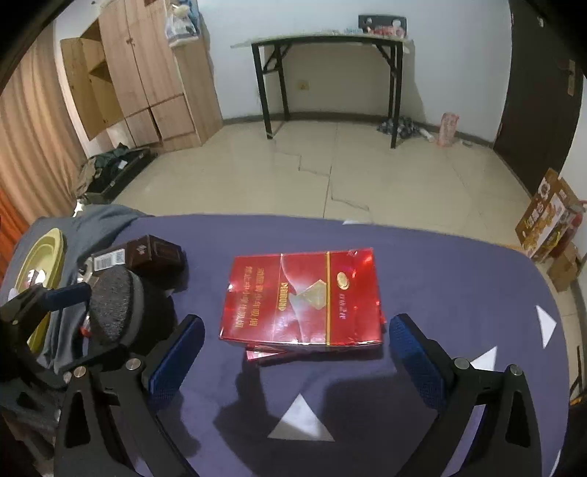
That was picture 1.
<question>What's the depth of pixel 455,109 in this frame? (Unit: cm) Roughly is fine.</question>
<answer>Approximately 119 centimetres.</answer>
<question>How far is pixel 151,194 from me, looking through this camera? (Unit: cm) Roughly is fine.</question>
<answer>Approximately 123 centimetres.</answer>
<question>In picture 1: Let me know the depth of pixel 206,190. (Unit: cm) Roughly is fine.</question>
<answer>Approximately 115 centimetres.</answer>
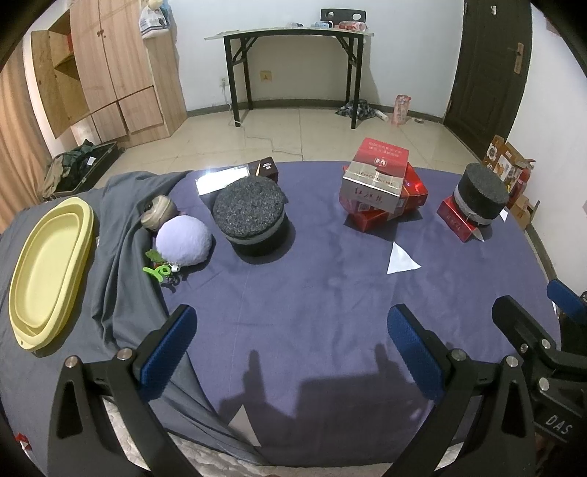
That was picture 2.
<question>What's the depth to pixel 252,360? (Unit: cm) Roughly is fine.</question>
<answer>Approximately 17 centimetres.</answer>
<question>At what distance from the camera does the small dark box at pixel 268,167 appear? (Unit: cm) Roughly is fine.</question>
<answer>Approximately 23 centimetres.</answer>
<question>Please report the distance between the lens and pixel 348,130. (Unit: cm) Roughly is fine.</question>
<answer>Approximately 139 centimetres.</answer>
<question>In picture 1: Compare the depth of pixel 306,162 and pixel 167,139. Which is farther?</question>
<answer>Pixel 167,139.</answer>
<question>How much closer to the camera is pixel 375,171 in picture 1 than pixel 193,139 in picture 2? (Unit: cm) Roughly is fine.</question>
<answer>27 centimetres.</answer>
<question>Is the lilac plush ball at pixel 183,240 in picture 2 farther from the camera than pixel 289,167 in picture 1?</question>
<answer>No.</answer>
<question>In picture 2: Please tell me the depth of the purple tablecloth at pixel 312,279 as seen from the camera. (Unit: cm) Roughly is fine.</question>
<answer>Approximately 21 centimetres.</answer>
